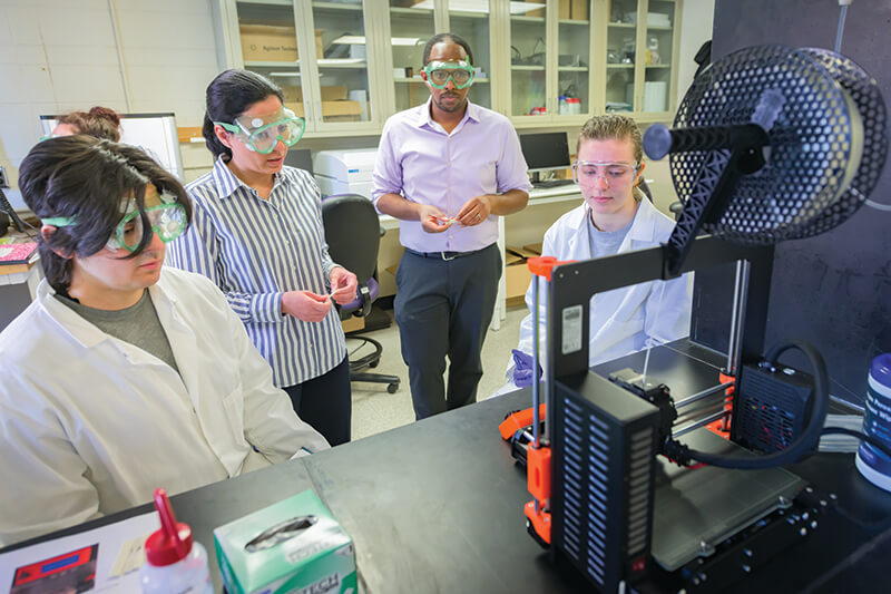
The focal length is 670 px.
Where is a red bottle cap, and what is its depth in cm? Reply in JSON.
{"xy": [167, 535], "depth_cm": 57.3}
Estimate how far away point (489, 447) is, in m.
0.826
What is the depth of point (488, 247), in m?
1.610
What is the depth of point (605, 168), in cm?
120.5
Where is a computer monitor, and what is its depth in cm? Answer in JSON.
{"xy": [144, 137], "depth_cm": 217.8}
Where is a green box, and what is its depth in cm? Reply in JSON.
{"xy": [286, 551], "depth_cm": 59.8}
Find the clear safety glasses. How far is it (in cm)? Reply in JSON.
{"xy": [134, 226], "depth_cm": 85.9}
